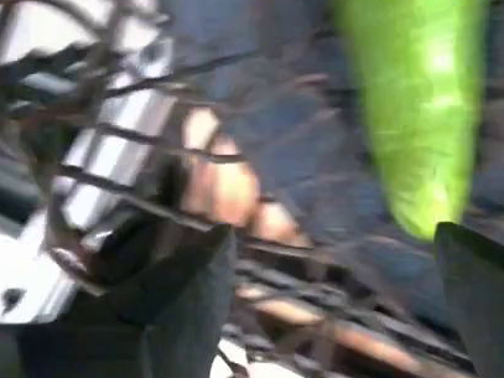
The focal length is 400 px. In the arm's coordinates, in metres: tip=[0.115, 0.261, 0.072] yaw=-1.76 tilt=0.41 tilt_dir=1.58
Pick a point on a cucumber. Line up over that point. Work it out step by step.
Cucumber: pixel (419, 84)
Spot straight below the gripper: (386, 162)
Gap right in the picture ≈ 0.008 m
Gap up in the picture ≈ 0.031 m
Picture right, in the arm's axes = (cos(yaw), sin(yaw)) = (cos(-1.76), sin(-1.76)) = (-0.188, -0.982)
Picture up, in the arm's axes = (-sin(yaw), cos(yaw)) = (0.982, -0.188)
Move = gap right · picture right + gap up · picture up = 0.008 · (-0.188, -0.982) + 0.031 · (0.982, -0.188) = (0.029, -0.014) m
Goal = tip + move = (0.115, 0.261) + (0.029, -0.014) = (0.144, 0.247) m
Length of the move = √(0.029² + (-0.014)²) = 0.032 m
Lined up to begin with (within 0.02 m)? 0.032 ≥ 0.02, so no
